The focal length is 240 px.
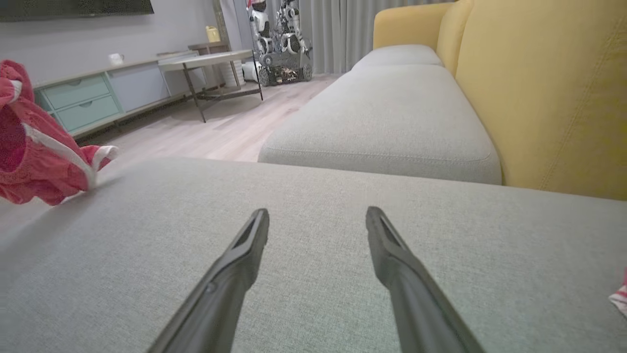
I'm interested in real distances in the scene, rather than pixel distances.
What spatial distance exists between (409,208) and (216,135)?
1.74m

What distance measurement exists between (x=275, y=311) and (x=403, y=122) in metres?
0.52

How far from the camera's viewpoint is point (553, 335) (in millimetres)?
156

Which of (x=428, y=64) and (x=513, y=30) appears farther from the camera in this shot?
(x=428, y=64)

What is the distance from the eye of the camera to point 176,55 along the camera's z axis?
2.36 meters

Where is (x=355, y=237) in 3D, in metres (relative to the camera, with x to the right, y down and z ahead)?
(0.043, 0.042, 0.249)

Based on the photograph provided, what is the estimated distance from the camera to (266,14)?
3176mm

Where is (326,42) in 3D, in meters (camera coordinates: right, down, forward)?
(0.178, -2.153, 3.341)

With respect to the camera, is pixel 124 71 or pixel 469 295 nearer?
pixel 469 295

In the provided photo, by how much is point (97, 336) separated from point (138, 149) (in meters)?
1.87

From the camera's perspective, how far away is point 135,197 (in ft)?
1.24

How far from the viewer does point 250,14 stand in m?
3.17

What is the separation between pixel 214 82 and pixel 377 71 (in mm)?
2808

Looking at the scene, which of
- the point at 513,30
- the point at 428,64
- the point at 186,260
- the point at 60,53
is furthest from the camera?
the point at 60,53

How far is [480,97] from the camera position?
704 millimetres

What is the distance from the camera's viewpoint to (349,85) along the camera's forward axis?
3.158 ft

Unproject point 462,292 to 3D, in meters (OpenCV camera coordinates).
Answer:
(0.118, 0.076, 0.189)

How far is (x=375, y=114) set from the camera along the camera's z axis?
0.62 meters

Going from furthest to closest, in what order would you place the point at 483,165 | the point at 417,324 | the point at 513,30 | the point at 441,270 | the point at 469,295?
the point at 513,30
the point at 483,165
the point at 441,270
the point at 469,295
the point at 417,324

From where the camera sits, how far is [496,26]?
65.4 cm

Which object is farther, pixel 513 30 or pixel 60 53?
pixel 60 53

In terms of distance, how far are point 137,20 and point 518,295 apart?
330.5cm

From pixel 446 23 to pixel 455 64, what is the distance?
2.261 ft
